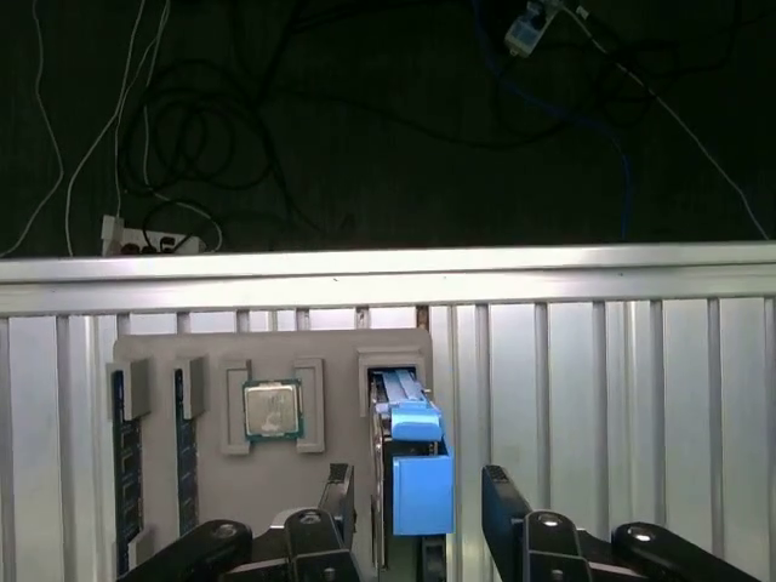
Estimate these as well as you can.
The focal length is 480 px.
Q: Which fits the blank to make this true, farther from or closer to: 'the processor chip at 273,417 is ___ the camera than the white power strip at 117,237'?
A: closer to
Q: Pushing the processor chip at 273,417 over toward the white power strip at 117,237: right or left, camera view?
A: left
Q: Suppose a robot must pull the white power strip at 117,237, not push it, so it lines up with the image centre. Which side of the white power strip at 117,237 should the gripper hold, left or right?
A: right
Q: Suppose both were swapped for identical balls at the same spots. Which ball would appear larger, the white power strip at 117,237 or the processor chip at 273,417?
A: the processor chip
Q: With y measured upward from the image's bottom edge, which of the processor chip at 273,417 or the white power strip at 117,237 comes first when sorting by y descending?
A: the white power strip
